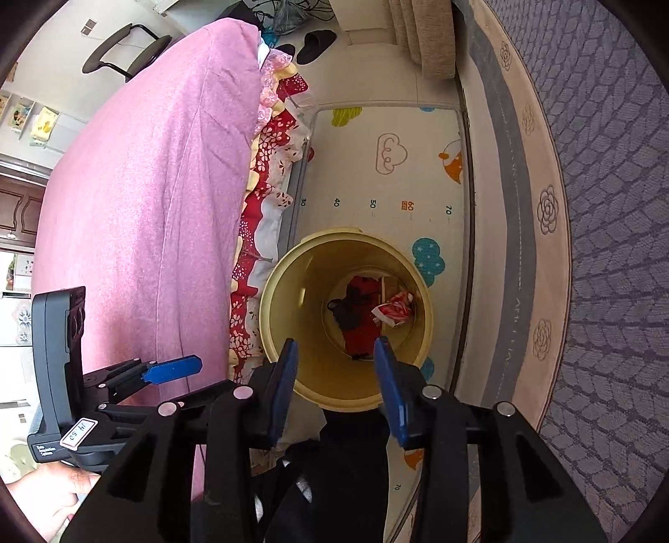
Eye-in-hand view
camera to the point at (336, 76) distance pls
72.8 centimetres

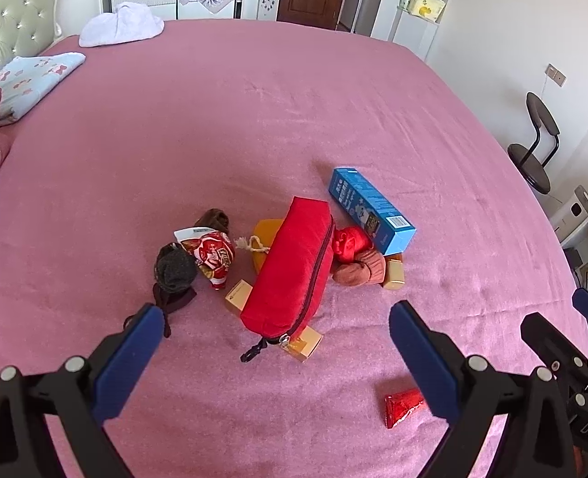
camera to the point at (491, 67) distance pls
147.8 centimetres

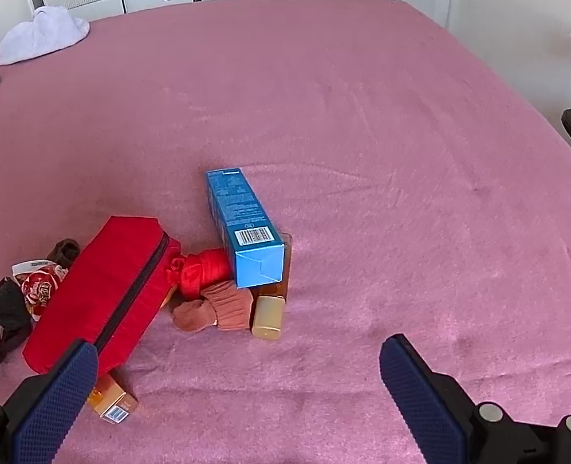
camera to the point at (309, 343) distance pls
34.0 centimetres

